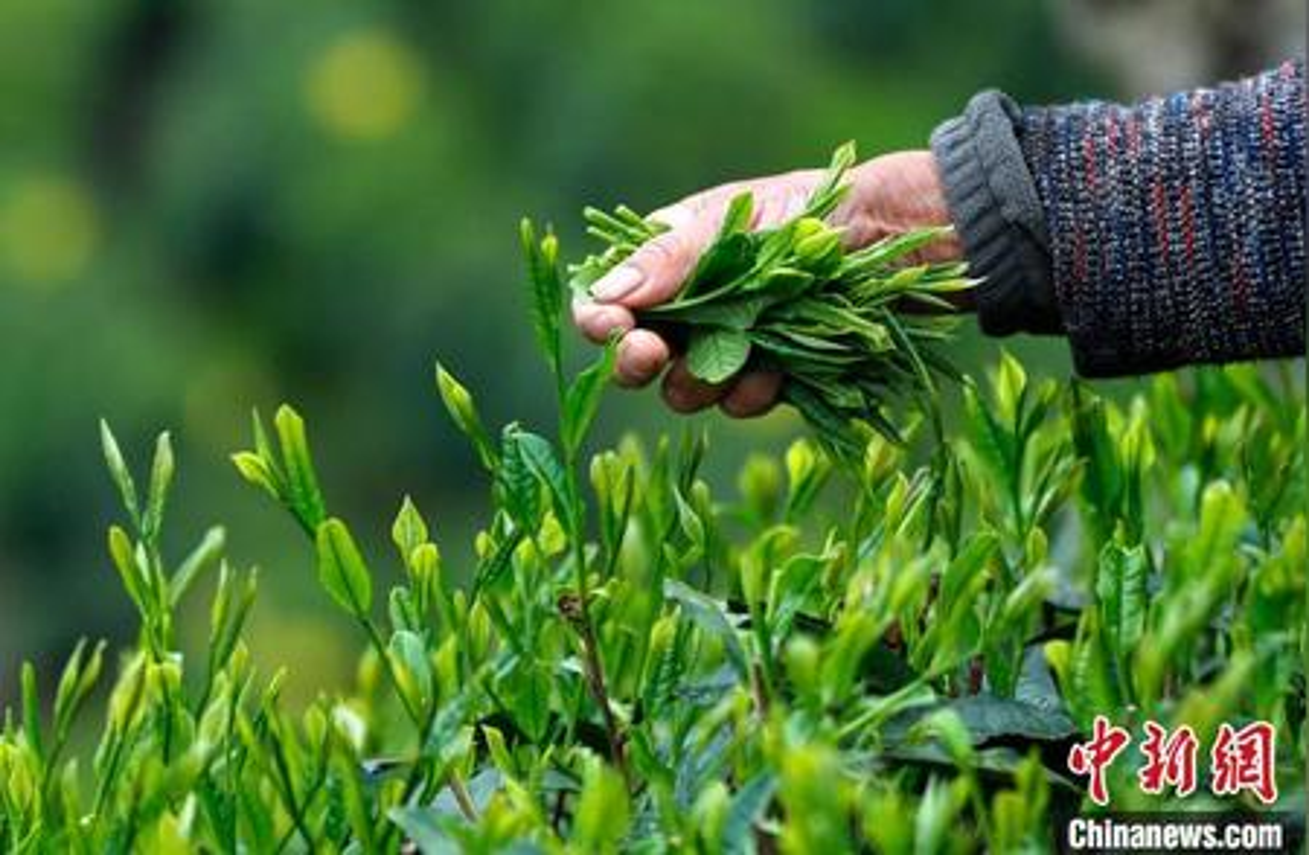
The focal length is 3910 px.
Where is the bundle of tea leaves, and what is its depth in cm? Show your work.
Position in the image: (804, 309)
Opposite edges: (589, 231), (955, 373)
Apparent size = √((955 − 589)² + (373 − 231)²) = 393 px
True size ≈ 13.9 cm
Depth = focal length × true size ÷ apparent size = 3910 × 13.9 ÷ 393 = 138.3 cm
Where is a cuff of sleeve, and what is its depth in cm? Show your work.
Position in the image: (999, 216)
Opposite edges: (970, 103), (1028, 330)
Apparent size = √((1028 − 970)² + (330 − 103)²) = 234 px
True size ≈ 9.3 cm
Depth = focal length × true size ÷ apparent size = 3910 × 9.3 ÷ 234 = 155.4 cm
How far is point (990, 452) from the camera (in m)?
1.424
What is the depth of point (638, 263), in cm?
140.1
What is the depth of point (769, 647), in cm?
122.1
